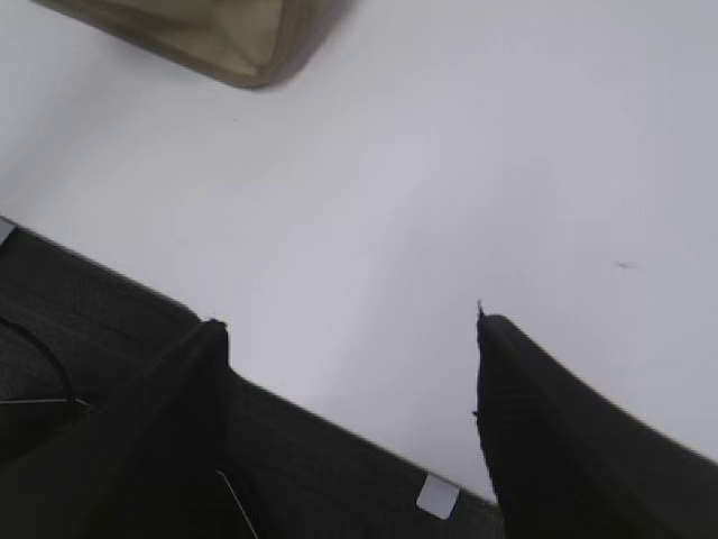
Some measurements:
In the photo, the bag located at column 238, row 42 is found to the left of the gripper.
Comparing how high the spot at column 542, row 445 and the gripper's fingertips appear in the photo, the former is lower.
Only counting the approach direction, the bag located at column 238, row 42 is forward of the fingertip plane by 335 mm.
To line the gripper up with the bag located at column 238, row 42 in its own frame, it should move 80 mm left and 44 mm up.
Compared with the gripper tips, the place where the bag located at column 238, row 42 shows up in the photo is higher.
